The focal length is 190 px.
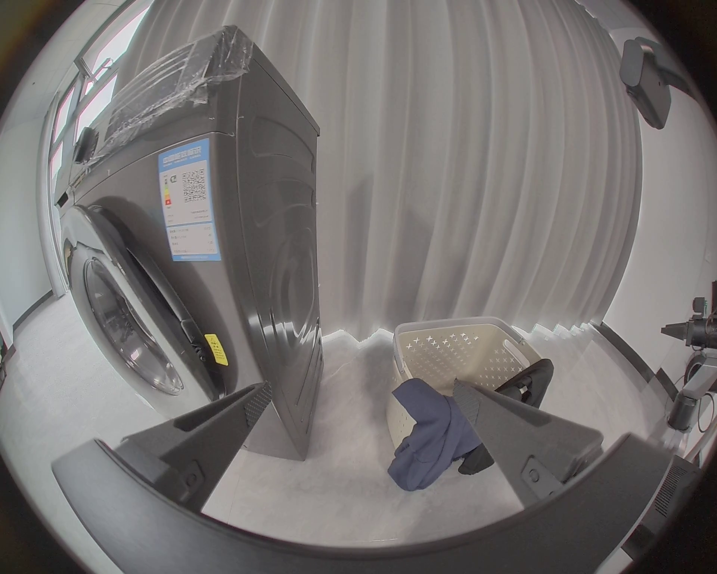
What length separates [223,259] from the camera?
0.523 feet

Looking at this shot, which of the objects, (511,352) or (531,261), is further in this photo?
(531,261)

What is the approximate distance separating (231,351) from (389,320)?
2.674ft

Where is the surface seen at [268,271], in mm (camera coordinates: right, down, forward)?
(-119, -20, 245)

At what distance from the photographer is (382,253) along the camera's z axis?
2.500ft

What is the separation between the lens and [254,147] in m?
0.166

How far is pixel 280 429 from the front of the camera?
311mm

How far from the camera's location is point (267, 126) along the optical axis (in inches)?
7.10

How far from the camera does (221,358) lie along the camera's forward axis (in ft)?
0.720

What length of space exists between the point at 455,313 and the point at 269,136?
905mm

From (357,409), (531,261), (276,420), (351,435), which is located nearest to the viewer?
(276,420)

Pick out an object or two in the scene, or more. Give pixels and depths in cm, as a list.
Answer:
- paper label (190, 200): 13.2 cm

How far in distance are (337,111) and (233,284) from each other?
69.8 centimetres

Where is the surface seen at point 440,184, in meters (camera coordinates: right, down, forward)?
(0.282, -0.350, 0.588)

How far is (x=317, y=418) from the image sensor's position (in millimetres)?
575

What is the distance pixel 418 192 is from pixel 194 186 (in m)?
0.691

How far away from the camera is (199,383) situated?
0.181 m

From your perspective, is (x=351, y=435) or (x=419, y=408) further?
(x=351, y=435)
